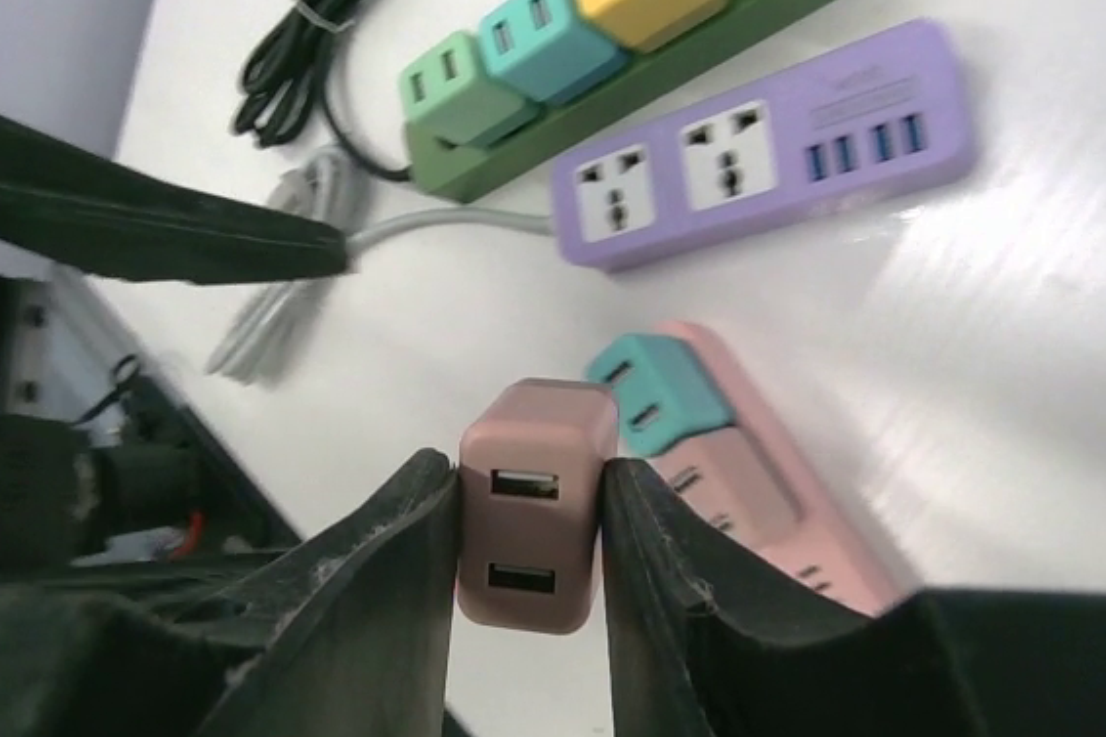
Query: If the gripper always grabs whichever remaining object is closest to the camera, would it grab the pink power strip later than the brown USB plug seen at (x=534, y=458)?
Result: Yes.
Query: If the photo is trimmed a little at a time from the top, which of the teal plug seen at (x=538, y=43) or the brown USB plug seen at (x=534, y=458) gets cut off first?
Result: The teal plug.
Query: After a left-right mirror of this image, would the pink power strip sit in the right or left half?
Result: Left.
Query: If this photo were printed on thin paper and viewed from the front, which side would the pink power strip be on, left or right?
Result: Right.
